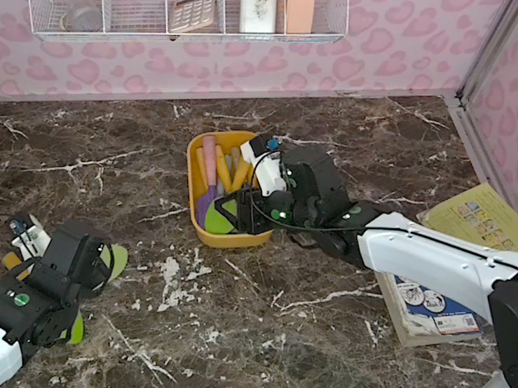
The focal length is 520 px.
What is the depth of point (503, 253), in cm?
51.6
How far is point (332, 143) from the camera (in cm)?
114.6
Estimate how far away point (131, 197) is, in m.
1.059
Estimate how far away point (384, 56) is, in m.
1.195
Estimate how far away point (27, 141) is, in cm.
115.7
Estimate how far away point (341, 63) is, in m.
1.213
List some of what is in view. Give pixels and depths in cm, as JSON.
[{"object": "small calculator on shelf", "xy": [196, 10], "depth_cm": 96.0}]
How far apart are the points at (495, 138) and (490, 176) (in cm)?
11.8
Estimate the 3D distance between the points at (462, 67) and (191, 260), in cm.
78.8
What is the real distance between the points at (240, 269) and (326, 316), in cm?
16.7
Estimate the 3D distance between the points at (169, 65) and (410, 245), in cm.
75.4
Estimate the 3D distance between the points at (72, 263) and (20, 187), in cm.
52.1
